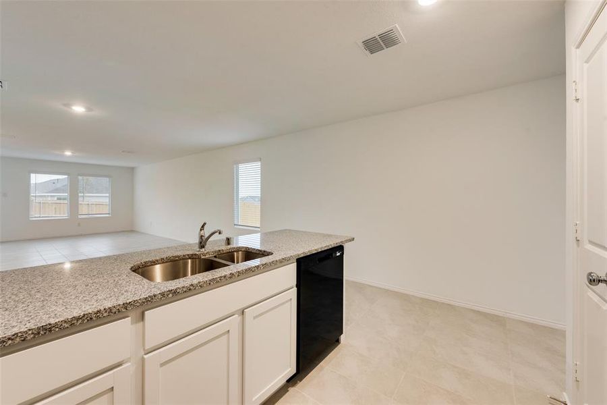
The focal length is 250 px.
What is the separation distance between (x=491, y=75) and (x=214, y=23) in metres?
2.72

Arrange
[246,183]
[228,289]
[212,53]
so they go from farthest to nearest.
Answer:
[246,183], [212,53], [228,289]

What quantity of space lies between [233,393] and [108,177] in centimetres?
1073

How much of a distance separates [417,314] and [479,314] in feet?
2.31

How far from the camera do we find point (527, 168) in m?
2.69

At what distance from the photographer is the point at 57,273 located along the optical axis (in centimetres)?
121

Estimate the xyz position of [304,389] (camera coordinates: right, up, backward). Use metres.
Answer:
(0.01, -1.31, -1.73)

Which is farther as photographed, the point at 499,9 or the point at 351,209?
the point at 351,209

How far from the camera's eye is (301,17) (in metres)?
1.77

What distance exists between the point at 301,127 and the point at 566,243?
3.69 meters

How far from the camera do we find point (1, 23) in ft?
5.80

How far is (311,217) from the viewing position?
451 cm

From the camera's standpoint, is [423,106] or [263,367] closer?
[263,367]

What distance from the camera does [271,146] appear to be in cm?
514

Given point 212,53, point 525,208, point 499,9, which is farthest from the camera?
point 525,208

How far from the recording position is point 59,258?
5.32 meters

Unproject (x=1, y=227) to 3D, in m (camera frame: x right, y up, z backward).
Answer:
(-8.95, -0.75, -7.31)

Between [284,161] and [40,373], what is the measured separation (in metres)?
4.39

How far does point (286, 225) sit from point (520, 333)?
3592 mm

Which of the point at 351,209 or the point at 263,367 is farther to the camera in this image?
the point at 351,209

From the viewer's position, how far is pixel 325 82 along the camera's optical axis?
2.72 m

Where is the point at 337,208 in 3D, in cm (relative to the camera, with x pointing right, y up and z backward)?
(57, -11, -416)

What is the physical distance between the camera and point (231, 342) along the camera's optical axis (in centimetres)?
131
